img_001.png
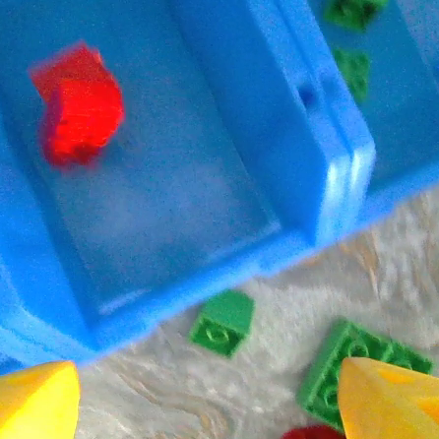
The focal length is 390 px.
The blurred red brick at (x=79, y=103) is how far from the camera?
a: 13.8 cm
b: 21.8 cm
b
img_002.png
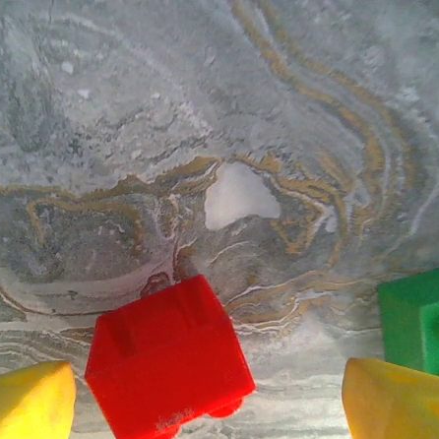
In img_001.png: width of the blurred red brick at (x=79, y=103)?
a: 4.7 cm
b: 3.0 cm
a
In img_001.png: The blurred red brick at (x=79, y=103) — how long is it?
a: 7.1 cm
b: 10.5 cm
a
